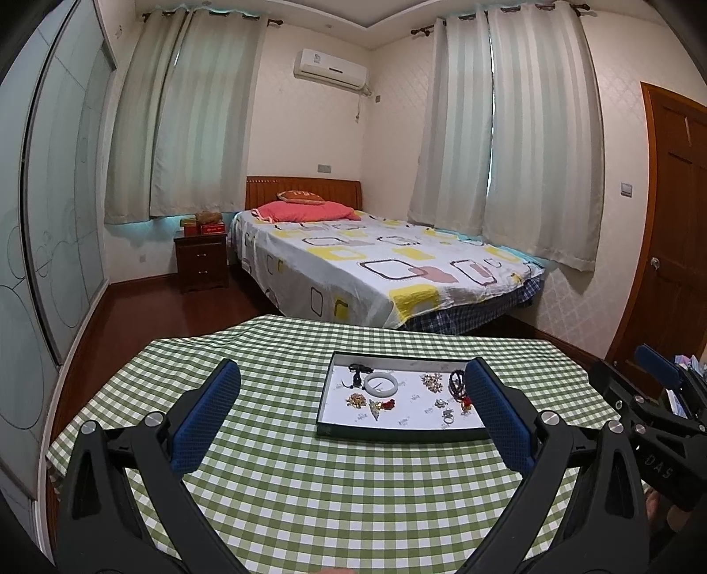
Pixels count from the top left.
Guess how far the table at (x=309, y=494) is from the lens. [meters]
About 0.284 m
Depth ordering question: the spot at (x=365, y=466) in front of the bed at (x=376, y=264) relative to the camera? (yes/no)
Yes
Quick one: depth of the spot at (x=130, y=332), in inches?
About 52.4 in
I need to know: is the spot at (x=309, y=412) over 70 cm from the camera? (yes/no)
No
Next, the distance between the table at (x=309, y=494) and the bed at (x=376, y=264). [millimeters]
About 899 mm
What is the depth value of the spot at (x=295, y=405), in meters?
About 0.454 m
